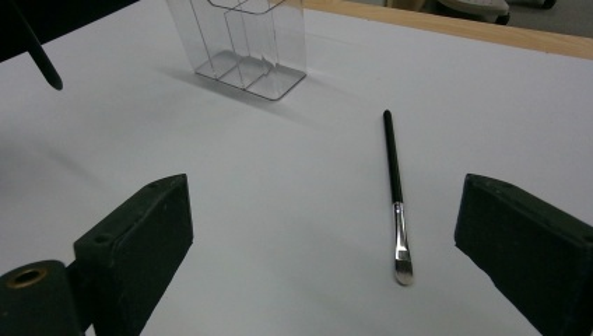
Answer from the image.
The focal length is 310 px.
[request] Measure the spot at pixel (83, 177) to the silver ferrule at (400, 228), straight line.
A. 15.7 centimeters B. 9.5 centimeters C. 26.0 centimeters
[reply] C
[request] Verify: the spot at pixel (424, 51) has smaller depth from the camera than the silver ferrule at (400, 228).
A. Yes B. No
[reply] B
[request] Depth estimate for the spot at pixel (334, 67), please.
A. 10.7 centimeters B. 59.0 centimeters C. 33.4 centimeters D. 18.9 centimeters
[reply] C
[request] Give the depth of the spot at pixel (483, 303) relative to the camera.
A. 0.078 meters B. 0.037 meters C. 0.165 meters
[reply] C
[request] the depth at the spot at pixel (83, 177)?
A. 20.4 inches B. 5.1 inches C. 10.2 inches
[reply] C
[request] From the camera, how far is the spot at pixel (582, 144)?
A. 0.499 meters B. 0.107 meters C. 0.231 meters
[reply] C
